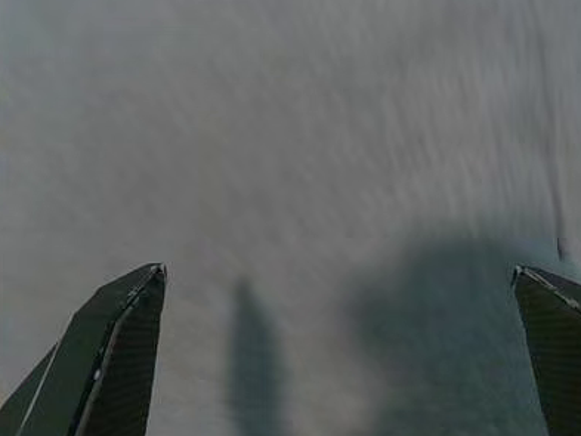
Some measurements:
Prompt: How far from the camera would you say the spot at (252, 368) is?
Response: Approximately 15.7 centimeters.

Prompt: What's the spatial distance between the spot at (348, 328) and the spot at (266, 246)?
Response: Approximately 3.1 centimeters.

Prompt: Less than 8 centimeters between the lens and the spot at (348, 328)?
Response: Nope.

